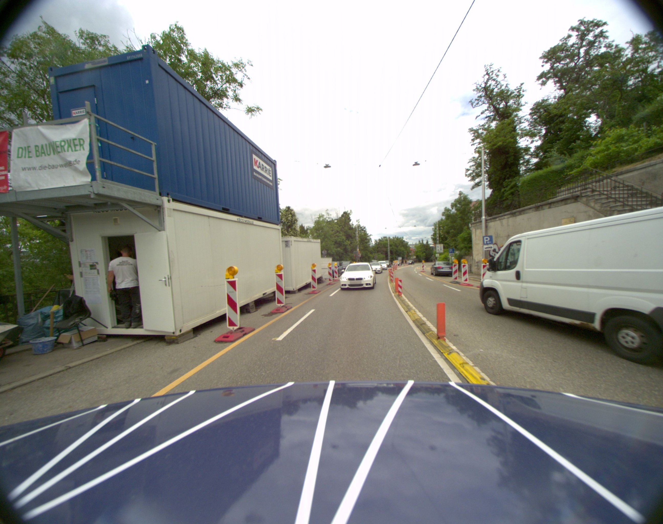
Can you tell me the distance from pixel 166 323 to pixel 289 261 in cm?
772

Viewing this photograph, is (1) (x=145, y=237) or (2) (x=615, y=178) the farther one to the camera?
(2) (x=615, y=178)

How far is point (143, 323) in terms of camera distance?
4.69 m

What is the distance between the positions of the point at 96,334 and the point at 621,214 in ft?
53.0

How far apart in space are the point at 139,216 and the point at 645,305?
8.24 m

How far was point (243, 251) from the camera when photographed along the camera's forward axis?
7.40 metres

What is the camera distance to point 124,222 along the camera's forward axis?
467 cm

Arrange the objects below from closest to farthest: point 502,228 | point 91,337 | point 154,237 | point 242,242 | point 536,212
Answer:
point 154,237
point 91,337
point 242,242
point 536,212
point 502,228

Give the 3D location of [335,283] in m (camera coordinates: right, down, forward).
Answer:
(0.21, 1.40, 17.00)

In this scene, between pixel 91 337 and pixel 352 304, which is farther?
pixel 352 304

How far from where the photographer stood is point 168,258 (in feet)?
15.3

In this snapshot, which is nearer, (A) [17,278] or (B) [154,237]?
(B) [154,237]

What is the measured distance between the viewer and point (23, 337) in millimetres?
4589

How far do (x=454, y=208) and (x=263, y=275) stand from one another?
23945 mm

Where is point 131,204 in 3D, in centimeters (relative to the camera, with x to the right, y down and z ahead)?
(-342, -102, 395)

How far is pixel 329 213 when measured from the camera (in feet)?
113

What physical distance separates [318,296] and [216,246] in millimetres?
6342

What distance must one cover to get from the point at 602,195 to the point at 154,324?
15333 millimetres

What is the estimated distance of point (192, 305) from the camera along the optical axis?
5280mm

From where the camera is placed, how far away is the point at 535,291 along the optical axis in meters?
4.83

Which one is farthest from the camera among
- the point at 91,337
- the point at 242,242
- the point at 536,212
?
the point at 536,212

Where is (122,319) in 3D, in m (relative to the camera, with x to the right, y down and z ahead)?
(-4.44, 1.16, 4.93)

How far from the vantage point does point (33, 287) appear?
18.6 ft
